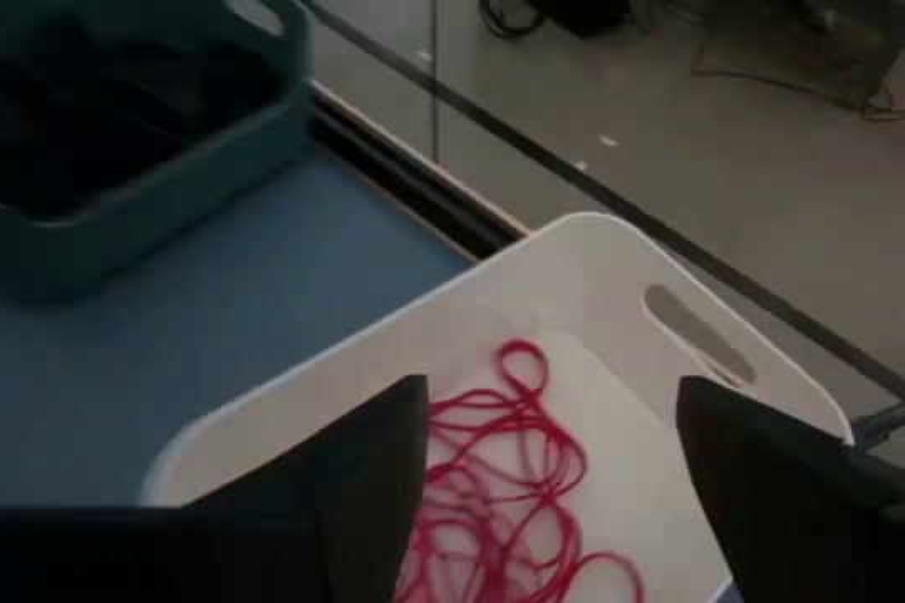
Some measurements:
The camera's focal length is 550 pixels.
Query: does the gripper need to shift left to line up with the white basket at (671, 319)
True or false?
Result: false
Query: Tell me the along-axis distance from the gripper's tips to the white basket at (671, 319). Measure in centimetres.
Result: Roughly 12 cm ahead of the tips.
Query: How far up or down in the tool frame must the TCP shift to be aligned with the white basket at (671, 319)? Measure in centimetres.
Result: You'd move 3 cm down.
